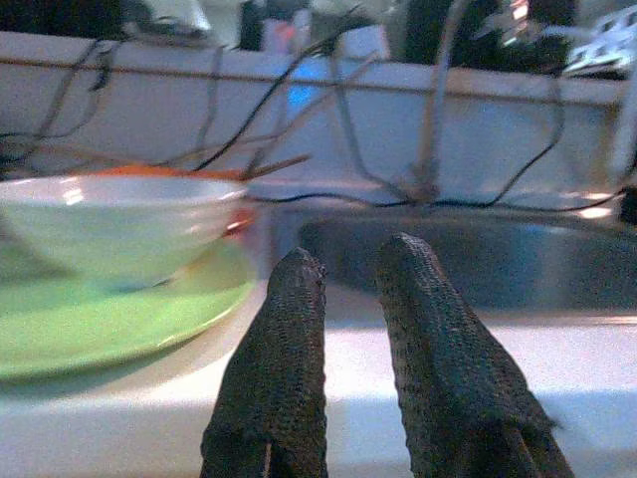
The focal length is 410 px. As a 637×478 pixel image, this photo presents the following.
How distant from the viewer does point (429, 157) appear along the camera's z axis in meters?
0.644

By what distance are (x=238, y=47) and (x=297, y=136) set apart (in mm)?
180

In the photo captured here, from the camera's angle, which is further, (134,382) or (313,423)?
(134,382)

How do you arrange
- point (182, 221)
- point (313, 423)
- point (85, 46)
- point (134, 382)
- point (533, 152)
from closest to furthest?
point (313, 423), point (134, 382), point (182, 221), point (85, 46), point (533, 152)

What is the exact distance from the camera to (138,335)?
0.213m

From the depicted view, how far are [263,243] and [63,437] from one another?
0.931 ft

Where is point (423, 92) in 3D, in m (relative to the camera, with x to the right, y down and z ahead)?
(0.167, -0.236, 0.651)

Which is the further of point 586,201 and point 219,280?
point 586,201

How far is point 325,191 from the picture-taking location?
2.216ft

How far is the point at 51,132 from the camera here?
602 mm

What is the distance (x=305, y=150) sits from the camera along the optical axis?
0.655 metres

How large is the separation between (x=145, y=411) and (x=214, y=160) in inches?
19.92

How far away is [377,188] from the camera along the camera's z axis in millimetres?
678

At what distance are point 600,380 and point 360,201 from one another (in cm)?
50.1

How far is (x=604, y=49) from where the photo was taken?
28.15 inches

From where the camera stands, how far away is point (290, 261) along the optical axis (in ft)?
0.313

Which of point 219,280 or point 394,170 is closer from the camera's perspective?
point 219,280

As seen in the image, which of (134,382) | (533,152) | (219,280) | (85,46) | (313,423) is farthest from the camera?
(533,152)

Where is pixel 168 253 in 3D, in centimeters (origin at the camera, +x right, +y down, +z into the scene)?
(-9.6, 1.0, 25.3)

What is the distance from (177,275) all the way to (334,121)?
1.413ft

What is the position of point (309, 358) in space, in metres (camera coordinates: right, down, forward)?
(-0.002, 0.020, 0.066)

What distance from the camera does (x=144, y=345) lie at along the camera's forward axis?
191mm

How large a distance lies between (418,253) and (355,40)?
594 millimetres
